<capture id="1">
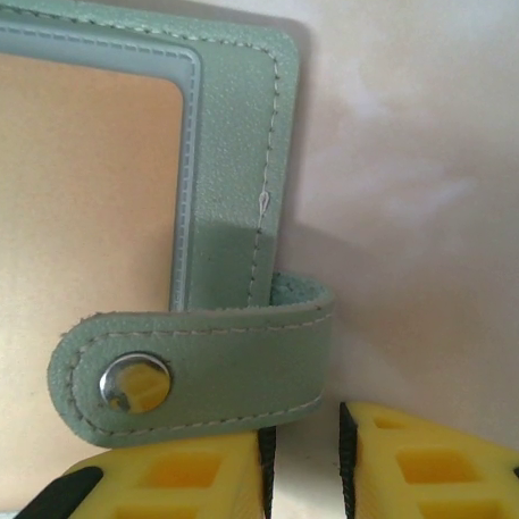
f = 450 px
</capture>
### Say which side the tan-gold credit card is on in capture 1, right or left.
Left.

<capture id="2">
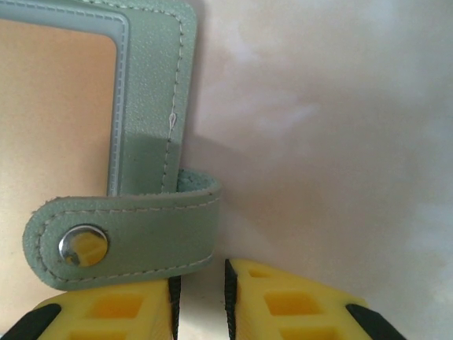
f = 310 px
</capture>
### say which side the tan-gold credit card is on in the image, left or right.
Left.

